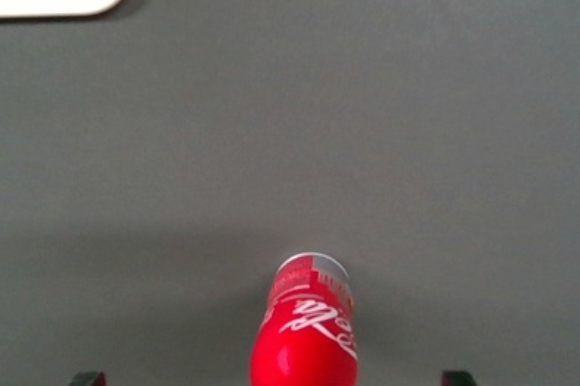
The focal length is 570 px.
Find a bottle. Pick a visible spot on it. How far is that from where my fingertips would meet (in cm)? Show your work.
Where the fingertips would meet: at (267, 381), depth ≈ 15.5 cm
Bottle: at (304, 361), depth ≈ 24.4 cm
Ahead = object depth - fingertip depth = 24.4 - 15.5 = 8.9 cm
Right of the fingertips ≈ 1.0 cm
Down from the fingertips ≈ 2.2 cm
Total distance = √(ahead² + right² + down²) = √(8.9² + 1.0² + 2.2²) = 9.2 cm
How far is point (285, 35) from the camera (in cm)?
34.8
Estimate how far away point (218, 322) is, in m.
0.38
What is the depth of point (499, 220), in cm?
36.6
